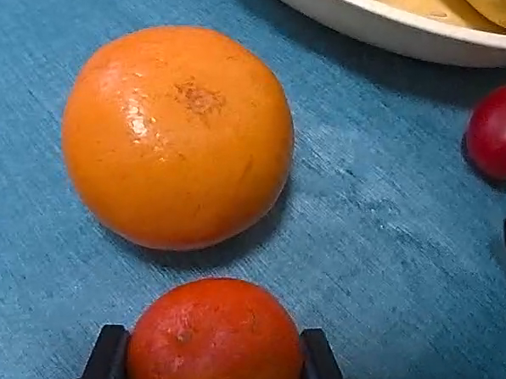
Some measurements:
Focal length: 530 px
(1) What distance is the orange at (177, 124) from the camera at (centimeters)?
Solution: 10.9 centimeters, roughly.
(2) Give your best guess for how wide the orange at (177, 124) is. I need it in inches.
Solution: Best guess: 2.1 inches.
